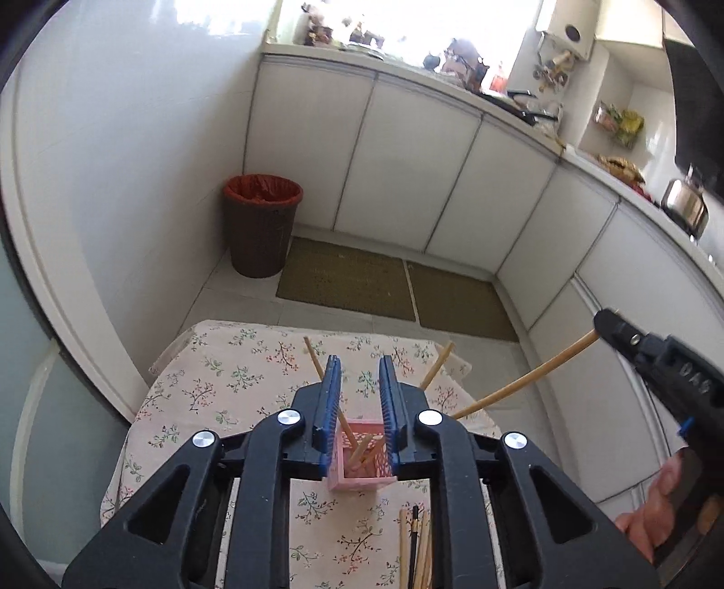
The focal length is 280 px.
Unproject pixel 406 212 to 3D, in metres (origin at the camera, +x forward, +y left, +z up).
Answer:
(1.066, -0.176, 0.334)

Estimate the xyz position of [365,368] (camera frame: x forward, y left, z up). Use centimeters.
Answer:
(45.8, -0.5, -12.1)

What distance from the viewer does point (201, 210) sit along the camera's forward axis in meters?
0.683

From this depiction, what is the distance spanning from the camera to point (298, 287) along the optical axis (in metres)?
0.954

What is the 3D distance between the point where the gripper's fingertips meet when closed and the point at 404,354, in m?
0.382

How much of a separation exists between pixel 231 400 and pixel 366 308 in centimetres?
65.8

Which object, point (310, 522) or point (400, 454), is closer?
point (400, 454)

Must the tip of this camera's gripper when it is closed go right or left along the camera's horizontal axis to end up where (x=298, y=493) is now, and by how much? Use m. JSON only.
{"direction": "left", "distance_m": 0.082}

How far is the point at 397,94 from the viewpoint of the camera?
0.751 meters

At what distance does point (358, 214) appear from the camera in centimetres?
107.2

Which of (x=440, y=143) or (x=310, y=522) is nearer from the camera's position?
(x=310, y=522)

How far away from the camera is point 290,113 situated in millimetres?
790

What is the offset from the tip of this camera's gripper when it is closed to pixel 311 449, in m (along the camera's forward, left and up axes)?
(-0.060, 0.014, -0.009)

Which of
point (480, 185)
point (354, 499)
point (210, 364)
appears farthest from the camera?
point (480, 185)

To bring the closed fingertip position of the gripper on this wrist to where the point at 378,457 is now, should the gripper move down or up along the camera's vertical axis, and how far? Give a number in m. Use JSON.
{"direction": "down", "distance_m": 0.174}

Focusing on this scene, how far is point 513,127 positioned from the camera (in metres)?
0.796

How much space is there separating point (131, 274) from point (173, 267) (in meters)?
0.189

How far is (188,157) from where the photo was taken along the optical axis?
0.517 metres

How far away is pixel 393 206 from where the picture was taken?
3.443 ft

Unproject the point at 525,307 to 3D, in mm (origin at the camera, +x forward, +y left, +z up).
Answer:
(1023, -682, -46)

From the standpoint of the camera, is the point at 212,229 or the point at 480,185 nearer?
the point at 212,229

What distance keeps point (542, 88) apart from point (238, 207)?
172.8 cm

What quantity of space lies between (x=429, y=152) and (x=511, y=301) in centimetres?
74.9

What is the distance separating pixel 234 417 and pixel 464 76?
1.598 meters

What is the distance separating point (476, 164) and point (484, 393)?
0.827 metres

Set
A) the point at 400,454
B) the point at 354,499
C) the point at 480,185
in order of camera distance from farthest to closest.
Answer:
the point at 480,185, the point at 354,499, the point at 400,454

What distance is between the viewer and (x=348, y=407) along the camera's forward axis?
0.403 m
